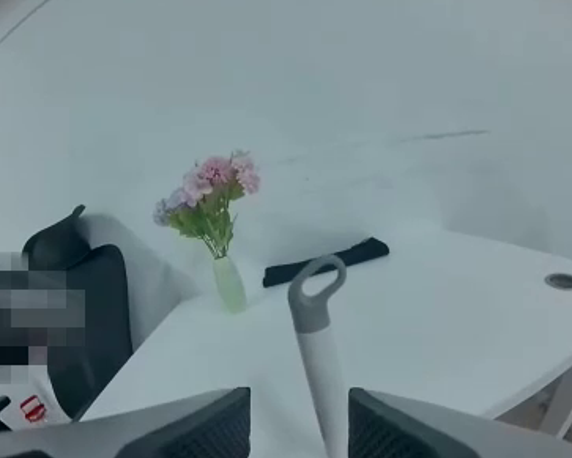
distance camera to point (501, 400): 12.9 cm
camera-to-point (423, 347) distance: 23.5 cm
point (309, 92) camera depth: 64.2 cm
camera-to-point (219, 214) distance: 44.4 cm
point (245, 302) compared to point (353, 84), nearer: point (245, 302)
3D dist point (423, 347) to point (174, 334): 46.4 cm
point (174, 334) observed depth: 44.5 cm
